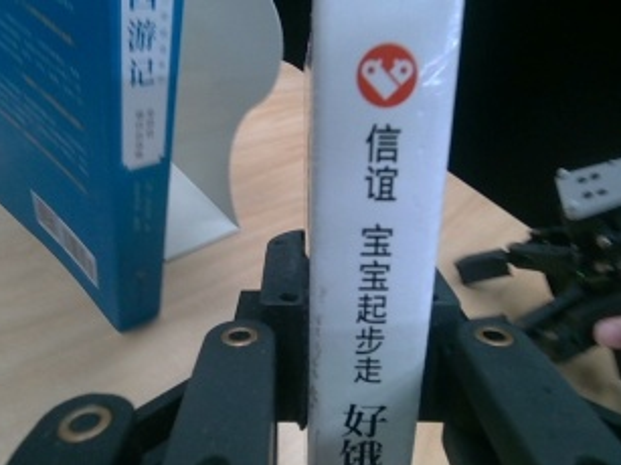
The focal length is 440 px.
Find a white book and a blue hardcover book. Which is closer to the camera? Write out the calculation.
White book: at (383, 43), depth ≈ 5.7 cm
Blue hardcover book: at (61, 65), depth ≈ 17.4 cm
Comparison: 5.7 < 17.4
Closer: white book
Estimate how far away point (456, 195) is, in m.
0.485
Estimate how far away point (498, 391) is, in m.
0.061
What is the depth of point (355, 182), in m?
0.063
